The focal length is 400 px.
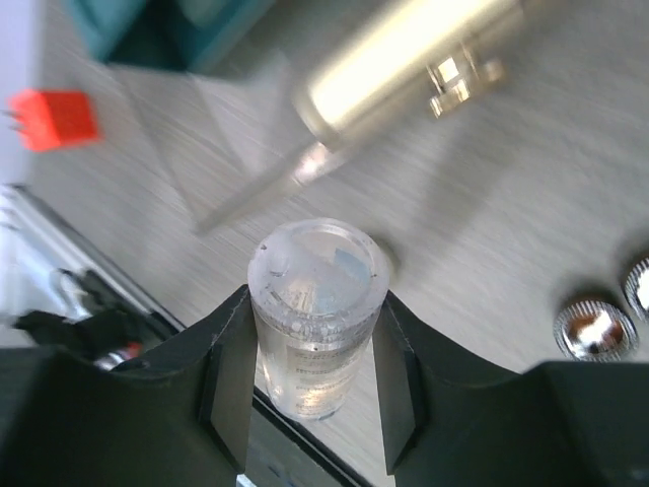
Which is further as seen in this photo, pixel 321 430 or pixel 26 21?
pixel 26 21

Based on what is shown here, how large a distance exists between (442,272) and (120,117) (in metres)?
0.394

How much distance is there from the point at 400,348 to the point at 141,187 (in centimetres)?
44.9

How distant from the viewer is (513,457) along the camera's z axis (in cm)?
4.7

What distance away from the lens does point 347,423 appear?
1.358 ft

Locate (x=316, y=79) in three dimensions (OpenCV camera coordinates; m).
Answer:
(-0.005, -0.087, 0.210)

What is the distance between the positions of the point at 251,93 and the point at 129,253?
0.279m

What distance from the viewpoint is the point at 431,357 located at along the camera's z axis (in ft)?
0.259

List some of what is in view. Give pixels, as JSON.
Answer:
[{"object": "clear bottle", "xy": [316, 316]}]

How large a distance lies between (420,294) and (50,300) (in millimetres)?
600

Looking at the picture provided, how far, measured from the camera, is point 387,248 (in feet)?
1.124

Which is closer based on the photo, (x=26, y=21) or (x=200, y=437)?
(x=200, y=437)

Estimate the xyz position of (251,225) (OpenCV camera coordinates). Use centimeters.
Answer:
(-7.5, -1.8, 40.5)

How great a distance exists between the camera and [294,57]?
0.337m

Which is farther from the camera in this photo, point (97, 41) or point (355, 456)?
point (355, 456)

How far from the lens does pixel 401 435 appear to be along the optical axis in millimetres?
96

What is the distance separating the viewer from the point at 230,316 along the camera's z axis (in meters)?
0.104

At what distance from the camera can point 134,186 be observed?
1.550 ft
